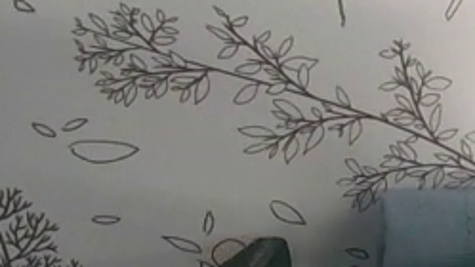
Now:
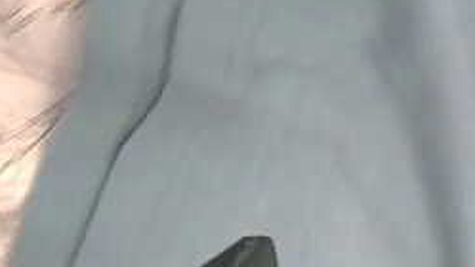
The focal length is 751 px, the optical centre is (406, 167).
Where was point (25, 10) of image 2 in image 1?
out of view
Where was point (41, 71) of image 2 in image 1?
out of view
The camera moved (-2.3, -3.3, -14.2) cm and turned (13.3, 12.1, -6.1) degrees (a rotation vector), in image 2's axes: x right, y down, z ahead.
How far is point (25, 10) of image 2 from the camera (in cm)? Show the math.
Same point in image 1: out of view, so can't triangulate
Depth ≈ 21.1 cm
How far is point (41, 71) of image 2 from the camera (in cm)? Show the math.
Same point in image 1: out of view, so can't triangulate
Depth ≈ 21.6 cm
